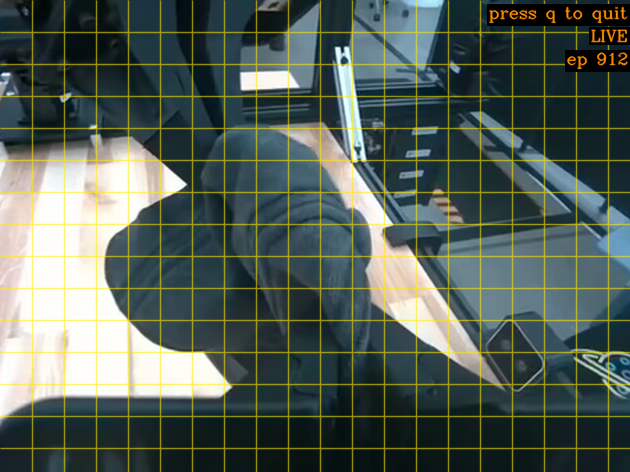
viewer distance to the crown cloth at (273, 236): 0.102 m.
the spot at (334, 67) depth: 0.559 m.
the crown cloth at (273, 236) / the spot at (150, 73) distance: 0.069 m.
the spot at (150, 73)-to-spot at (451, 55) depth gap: 0.552 m.
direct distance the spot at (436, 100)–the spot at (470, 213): 1.344 m.
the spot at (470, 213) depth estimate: 1.923 m.
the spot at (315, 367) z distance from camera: 0.067 m.
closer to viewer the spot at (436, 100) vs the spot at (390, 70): The spot at (436, 100).
